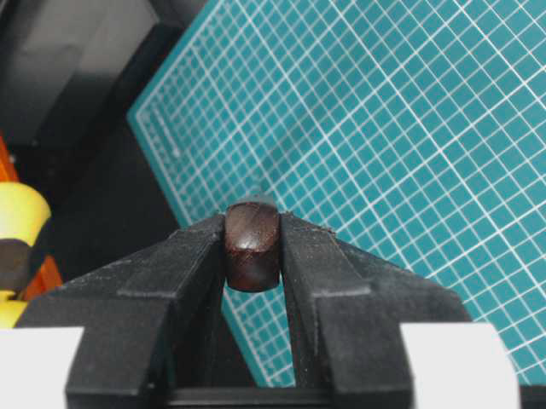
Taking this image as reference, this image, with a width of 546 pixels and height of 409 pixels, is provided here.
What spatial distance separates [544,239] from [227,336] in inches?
8.76

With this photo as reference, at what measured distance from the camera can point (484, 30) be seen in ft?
0.852

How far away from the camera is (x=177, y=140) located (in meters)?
0.402

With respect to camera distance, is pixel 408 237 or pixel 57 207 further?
pixel 57 207

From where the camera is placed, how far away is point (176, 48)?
1.293 feet

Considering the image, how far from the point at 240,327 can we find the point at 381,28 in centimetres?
21.2

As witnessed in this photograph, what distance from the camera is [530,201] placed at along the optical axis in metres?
0.250

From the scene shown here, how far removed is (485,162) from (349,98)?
84mm

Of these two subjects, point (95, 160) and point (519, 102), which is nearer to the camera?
point (519, 102)

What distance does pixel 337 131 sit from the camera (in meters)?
0.315

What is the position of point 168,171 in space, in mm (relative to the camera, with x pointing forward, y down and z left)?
(411, -22, 72)

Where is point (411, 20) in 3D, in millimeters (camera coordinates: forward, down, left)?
(283, -95, -78)

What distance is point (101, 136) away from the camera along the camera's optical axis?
0.463 m

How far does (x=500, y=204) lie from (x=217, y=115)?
19.6cm

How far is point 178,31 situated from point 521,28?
0.233 m

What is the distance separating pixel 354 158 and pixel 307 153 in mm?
33

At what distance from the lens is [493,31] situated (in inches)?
10.12

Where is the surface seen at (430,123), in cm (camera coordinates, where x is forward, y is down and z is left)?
(27.9, -4.0, -8.6)

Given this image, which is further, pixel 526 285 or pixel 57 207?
pixel 57 207

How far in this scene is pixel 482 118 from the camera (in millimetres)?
262

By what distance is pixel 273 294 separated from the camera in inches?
13.85
